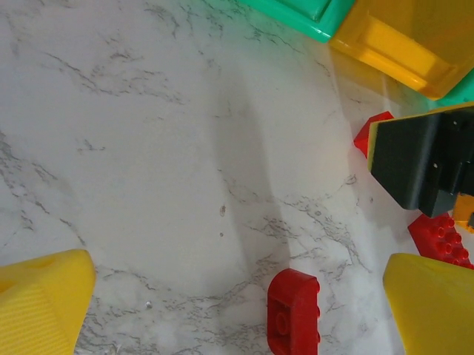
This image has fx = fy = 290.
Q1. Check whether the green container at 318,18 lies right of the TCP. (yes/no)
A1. yes

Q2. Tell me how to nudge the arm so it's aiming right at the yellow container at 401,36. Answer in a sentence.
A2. The gripper is lined up with the yellow container at 401,36 once it moves 0.120 m right and 0.058 m up.

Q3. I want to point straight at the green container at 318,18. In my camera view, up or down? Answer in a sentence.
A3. To be aimed dead at the green container at 318,18, I should move in my camera view up.

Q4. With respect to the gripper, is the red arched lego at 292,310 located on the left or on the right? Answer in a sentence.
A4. With the gripper as reference, the red arched lego at 292,310 sits to the right.

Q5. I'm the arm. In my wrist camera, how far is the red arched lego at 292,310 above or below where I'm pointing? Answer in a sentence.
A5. From the hand camera's perspective, the red arched lego at 292,310 is offset from the gripper centerline by 0.085 m down.

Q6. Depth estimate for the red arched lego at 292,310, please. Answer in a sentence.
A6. The depth of the red arched lego at 292,310 is 0.175 m.

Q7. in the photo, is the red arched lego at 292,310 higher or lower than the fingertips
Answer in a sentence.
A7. In the photo, the red arched lego at 292,310 appears lower than the fingertips.

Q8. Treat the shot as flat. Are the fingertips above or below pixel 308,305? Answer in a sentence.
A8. The fingertips appear above pixel 308,305 in the shot.

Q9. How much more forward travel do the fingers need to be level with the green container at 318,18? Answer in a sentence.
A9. The approach depth from the fingertips to the green container at 318,18 is about 0.161 m.

